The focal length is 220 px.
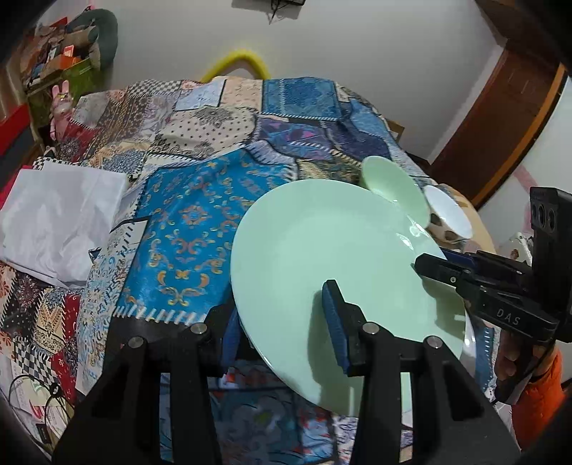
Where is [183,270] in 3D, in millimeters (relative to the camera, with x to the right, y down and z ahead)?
(-104, 39, 201)

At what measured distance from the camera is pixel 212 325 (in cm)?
8.0

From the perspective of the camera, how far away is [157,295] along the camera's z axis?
0.579ft

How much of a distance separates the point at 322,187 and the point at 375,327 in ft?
0.396

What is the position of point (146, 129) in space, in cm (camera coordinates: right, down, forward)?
(-47.0, -34.2, 57.0)

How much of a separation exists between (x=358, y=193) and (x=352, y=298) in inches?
3.67

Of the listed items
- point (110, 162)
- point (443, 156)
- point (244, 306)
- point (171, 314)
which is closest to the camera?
point (244, 306)

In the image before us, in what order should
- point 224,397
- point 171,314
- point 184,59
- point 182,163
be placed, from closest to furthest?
point 224,397
point 171,314
point 182,163
point 184,59

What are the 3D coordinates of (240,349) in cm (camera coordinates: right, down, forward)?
(-4.2, 10.8, 17.7)

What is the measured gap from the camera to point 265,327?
98 millimetres

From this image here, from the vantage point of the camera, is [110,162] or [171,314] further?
[110,162]

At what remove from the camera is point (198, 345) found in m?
0.066

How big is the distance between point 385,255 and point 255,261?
106mm

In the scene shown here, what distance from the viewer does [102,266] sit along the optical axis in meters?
0.234

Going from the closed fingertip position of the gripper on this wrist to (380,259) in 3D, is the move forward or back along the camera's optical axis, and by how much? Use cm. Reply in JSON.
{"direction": "forward", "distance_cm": 2.8}

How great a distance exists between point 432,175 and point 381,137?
6.610ft

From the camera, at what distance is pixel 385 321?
13.0 cm

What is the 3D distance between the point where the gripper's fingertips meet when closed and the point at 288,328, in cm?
3.0

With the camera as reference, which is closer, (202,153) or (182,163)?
(182,163)

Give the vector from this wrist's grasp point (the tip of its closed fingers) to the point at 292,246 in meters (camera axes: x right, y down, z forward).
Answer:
(0.004, -0.025, 0.007)

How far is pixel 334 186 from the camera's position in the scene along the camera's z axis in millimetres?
176

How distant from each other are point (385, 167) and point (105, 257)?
482 millimetres

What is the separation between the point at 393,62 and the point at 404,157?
1296 millimetres

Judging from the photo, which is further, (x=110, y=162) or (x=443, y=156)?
(x=443, y=156)

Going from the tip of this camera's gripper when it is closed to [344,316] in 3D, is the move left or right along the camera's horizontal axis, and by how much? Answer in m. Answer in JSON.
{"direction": "right", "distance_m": 0.024}

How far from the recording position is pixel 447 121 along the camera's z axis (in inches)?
64.66

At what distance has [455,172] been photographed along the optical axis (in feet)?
5.622
